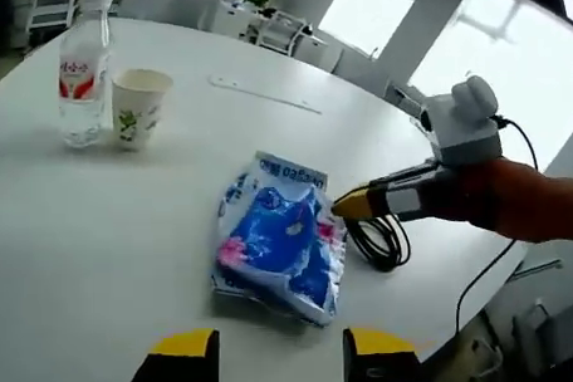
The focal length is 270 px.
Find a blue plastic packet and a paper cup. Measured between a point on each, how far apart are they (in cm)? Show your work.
Blue plastic packet: pixel (280, 235), depth ≈ 23.0 cm
Paper cup: pixel (132, 126), depth ≈ 24.0 cm
Gap in the image plane ≈ 19.4 cm
Depth gap = 24.0 − 23.0 = 1.0 cm
Total distance = √(gap in the image plane² + depth gap²) = √(19.4² + 1.0²) = 19.4 cm
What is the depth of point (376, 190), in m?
0.234
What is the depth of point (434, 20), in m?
2.013
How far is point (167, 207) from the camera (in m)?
0.238
